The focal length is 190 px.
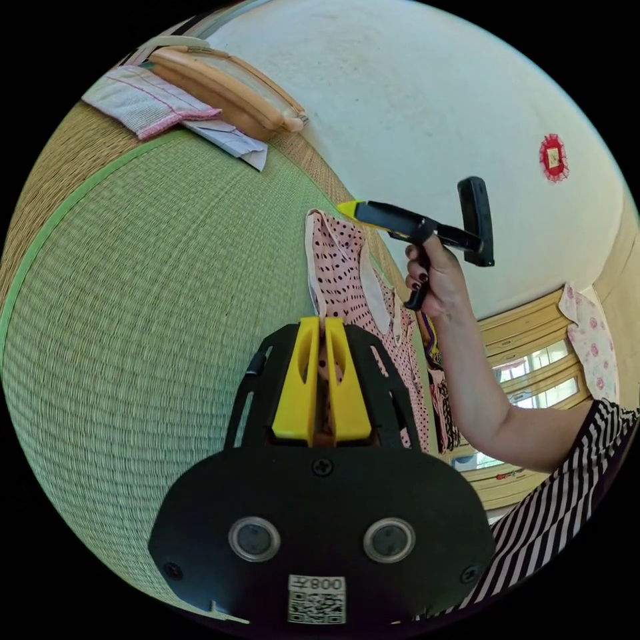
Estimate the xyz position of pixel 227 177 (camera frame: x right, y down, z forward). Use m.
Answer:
(-0.114, -0.179, 0.167)

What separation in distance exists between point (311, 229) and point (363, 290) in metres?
0.18

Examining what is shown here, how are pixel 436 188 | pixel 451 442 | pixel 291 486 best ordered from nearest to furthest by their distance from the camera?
pixel 291 486 → pixel 436 188 → pixel 451 442

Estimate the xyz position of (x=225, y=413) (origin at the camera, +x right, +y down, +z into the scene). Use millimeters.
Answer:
(-71, 63, 120)

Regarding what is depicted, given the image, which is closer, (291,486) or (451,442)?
(291,486)

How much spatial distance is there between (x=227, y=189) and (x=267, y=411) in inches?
9.04

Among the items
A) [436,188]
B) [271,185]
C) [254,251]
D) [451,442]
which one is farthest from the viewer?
[451,442]

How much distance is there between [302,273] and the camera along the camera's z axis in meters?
0.24

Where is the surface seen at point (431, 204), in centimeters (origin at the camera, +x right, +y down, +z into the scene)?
(50.8, -57.0, 68.0)

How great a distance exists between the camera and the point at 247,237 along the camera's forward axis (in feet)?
0.58

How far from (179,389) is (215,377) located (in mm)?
28

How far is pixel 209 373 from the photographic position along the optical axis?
4.69 inches

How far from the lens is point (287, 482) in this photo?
43mm

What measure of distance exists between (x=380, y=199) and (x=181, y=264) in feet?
2.74

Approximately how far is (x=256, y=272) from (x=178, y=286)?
0.08 meters

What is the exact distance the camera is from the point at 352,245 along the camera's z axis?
38.8 centimetres

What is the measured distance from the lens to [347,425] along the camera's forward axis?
0.07m

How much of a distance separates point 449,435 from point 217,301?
1.25 m

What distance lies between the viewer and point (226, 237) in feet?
0.51

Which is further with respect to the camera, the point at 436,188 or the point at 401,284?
the point at 401,284

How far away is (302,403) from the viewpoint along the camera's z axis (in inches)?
2.84

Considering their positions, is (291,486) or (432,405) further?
(432,405)

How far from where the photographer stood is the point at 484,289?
4.005 feet
